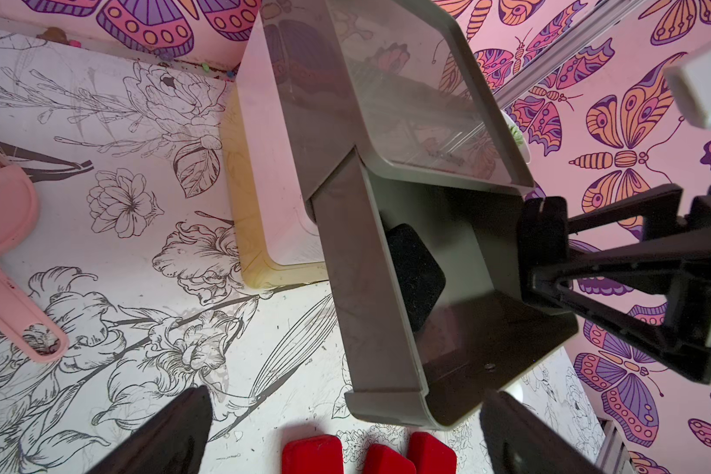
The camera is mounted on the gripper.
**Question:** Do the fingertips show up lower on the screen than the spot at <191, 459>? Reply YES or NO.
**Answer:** NO

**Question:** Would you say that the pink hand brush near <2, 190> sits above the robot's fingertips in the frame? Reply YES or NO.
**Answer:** YES

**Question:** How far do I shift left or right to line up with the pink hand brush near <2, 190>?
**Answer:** left 258 millimeters

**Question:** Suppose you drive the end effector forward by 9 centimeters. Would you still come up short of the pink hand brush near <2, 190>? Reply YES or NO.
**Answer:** YES

